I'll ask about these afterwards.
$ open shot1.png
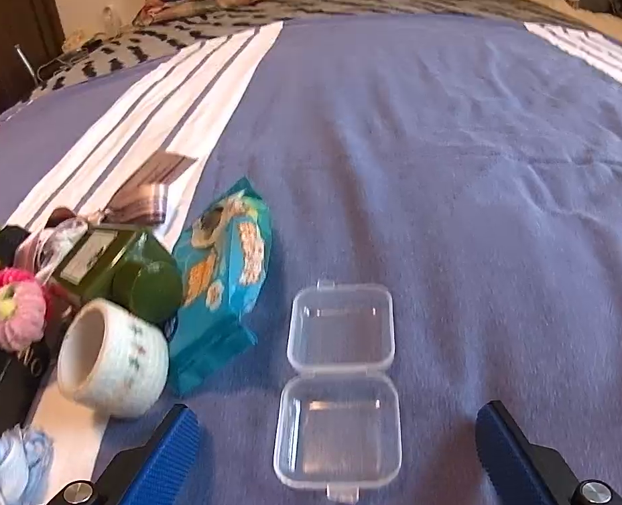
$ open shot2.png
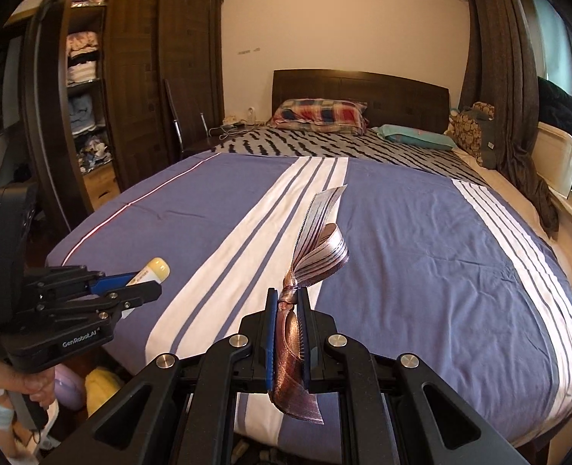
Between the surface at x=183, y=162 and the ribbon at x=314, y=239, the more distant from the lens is the surface at x=183, y=162.
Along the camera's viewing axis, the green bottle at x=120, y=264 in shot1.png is 13.7 cm out.
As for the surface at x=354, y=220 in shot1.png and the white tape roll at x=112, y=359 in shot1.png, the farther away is the surface at x=354, y=220 in shot1.png.
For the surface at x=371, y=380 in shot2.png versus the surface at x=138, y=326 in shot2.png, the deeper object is the surface at x=138, y=326 in shot2.png.
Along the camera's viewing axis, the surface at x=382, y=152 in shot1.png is 24.0 cm out.
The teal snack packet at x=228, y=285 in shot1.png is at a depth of 12.6 cm.
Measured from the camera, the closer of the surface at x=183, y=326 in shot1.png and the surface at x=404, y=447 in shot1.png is the surface at x=404, y=447 in shot1.png.
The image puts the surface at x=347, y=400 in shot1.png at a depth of 12.0 cm.
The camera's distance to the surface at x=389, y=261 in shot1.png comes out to 16.4 cm.
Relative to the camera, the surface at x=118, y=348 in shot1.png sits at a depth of 10.9 cm.
